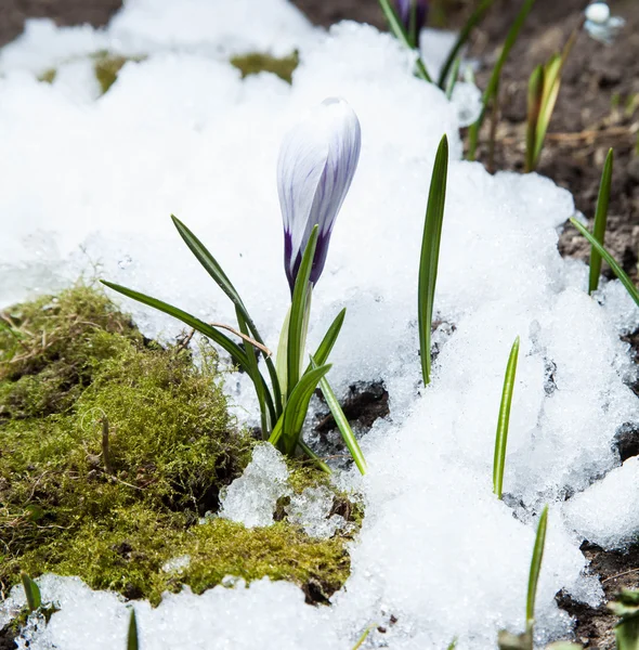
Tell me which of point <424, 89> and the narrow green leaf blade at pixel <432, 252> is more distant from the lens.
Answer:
Point <424, 89>.
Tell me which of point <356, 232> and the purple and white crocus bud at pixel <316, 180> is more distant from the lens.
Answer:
Point <356, 232>.
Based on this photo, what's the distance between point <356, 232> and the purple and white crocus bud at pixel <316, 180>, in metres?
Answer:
0.086 metres.
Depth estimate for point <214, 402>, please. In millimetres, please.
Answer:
273 millimetres.
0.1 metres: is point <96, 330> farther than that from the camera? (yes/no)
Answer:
Yes.
